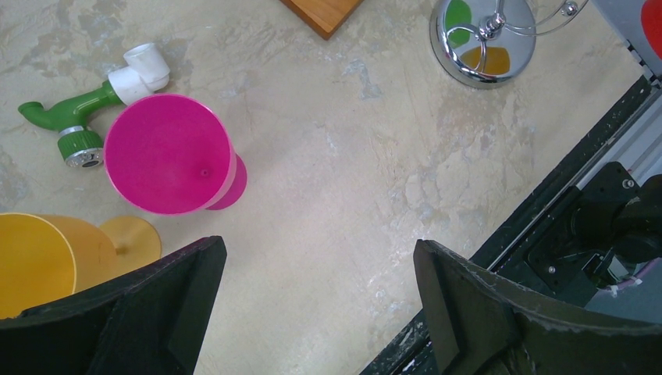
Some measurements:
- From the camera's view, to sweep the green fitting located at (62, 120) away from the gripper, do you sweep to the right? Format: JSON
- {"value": "no"}
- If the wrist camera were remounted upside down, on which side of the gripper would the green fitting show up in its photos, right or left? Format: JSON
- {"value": "right"}
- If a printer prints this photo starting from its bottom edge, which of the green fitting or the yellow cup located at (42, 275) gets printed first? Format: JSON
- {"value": "the yellow cup"}
